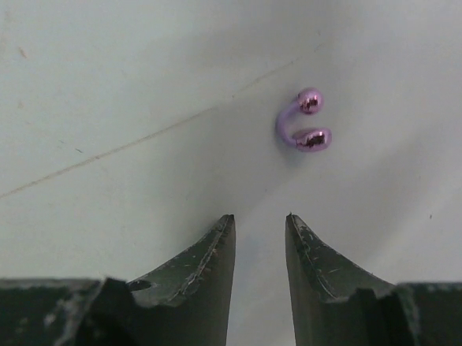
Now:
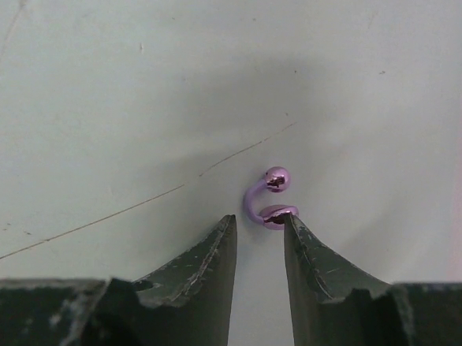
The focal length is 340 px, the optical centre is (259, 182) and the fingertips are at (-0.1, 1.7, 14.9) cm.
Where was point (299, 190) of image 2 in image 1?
[332, 112]
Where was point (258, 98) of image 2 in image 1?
[290, 15]
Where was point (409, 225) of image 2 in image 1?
[442, 154]
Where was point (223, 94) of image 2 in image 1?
[254, 13]
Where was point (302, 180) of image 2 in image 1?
[335, 102]
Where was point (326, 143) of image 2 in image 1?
[358, 63]
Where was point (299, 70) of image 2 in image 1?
out of view
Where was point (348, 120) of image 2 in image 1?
[381, 39]
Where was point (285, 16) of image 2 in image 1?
out of view
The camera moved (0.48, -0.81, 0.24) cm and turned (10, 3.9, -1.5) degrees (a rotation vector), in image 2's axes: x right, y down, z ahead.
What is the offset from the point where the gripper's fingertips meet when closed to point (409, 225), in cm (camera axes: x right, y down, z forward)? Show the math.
Same point in image 1: (442, 154)
Lens distortion: small
Corrected for the turn = (442, 154) rotated by (-10, -3.9, 1.5) degrees = (413, 218)
Parallax in y = 218 - 225 = -7 px, too small to triangulate
Depth by eye: about 34.3 cm
Right of the camera = (x - centre x) * depth / focal length = (409 - 259) * 34.3 / 340 = 15.1 cm
Down from the camera = (y - centre y) * depth / focal length = (225 - 182) * 34.3 / 340 = 4.3 cm
From the fingertips = (right, down, depth) - fingertips = (15.1, 4.3, 34.3) - (-0.1, 1.7, 14.9) = (15.2, 2.6, 19.4) cm
If I closed now, would that point be between the fingertips? no
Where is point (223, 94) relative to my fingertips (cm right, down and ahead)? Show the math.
Same point in image 1: (254, 13)
Lens distortion: small, but the parallax is too slight for a reliable depth
Depth by eye: about 14.1 cm
Right of the camera = (x - centre x) * depth / focal length = (223 - 259) * 14.1 / 340 = -1.5 cm
Down from the camera = (y - centre y) * depth / focal length = (94 - 182) * 14.1 / 340 = -3.6 cm
From the fingertips = (right, down, depth) - fingertips = (-1.5, -3.6, 14.1) - (-0.1, 1.7, 14.9) = (-1.4, -5.3, -0.8) cm
If I closed now, would that point be between the fingertips? no
